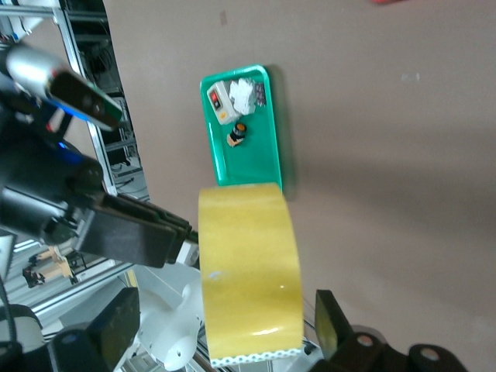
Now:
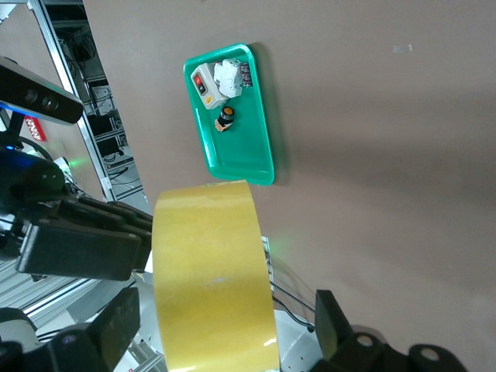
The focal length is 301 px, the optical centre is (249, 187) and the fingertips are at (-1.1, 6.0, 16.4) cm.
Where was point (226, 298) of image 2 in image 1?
[261, 279]
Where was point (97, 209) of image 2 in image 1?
[135, 204]
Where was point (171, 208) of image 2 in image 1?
[213, 201]
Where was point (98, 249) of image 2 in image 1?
[141, 236]
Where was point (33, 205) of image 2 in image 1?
[82, 196]
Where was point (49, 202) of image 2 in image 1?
[92, 195]
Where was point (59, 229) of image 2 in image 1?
[111, 215]
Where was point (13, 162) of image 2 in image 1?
[66, 157]
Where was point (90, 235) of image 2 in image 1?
[135, 223]
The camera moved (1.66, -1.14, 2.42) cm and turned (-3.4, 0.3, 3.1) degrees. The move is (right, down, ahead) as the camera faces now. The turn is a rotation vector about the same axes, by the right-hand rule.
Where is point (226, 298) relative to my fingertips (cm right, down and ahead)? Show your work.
Match in image 1: (261, 279)
Lens distortion: small
With the camera's turn undone = (261, 279) rotated by (3.4, -0.3, -3.1) degrees = (264, 259)
Disparity in y = 259 - 298 = -39 px
Pixels from centre = 259 - 187 = 72 px
Depth = (focal length · move down - pixels from centre · move ahead) / disparity = (301 · (-1.14) - 72 · 2.42) / (-39) = (-343.14 - 174.24) / (-39) = -517.38 / (-39) = 13.3 cm
Right of the camera = (x - centre x) · depth / focal length = (226 - 249) · 13.3 / 301 = -1.0 cm
Down from the camera = (y - centre y) · depth / focal length = (298 - 187) · 13.3 / 301 = 4.9 cm
From the fingertips = (right, down, depth) - fingertips = (-1.0, 4.9, 13.3) - (-1.1, 6.0, 16.4) = (0.1, -1.1, -3.1) cm
Would closing now pinch that exact spot? maybe
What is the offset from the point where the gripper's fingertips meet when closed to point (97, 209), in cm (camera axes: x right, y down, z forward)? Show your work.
Match in image 1: (135, 204)
Lens distortion: small
With the camera's turn undone = (135, 204) rotated by (3.4, -0.3, -3.1) degrees = (134, 192)
Disparity in x = 134 - 97 = 37 px
Pixels from centre = 134 - 249 = -115 px
Depth = (focal length · move right - pixels from centre · move ahead) / disparity = (301 · 1.66 - (-115) · 2.42) / 37 = (499.66 - (-278.3)) / 37 = 777.96 / 37 = 21.0 cm
Right of the camera = (x - centre x) · depth / focal length = (97 - 249) · 21.0 / 301 = -10.6 cm
Down from the camera = (y - centre y) · depth / focal length = (209 - 187) · 21.0 / 301 = 1.5 cm
From the fingertips = (right, down, depth) - fingertips = (-10.6, 1.5, 21.0) - (-1.1, 6.0, 16.4) = (-9.5, -4.5, 4.6) cm
Would closing now pinch that exact spot? no
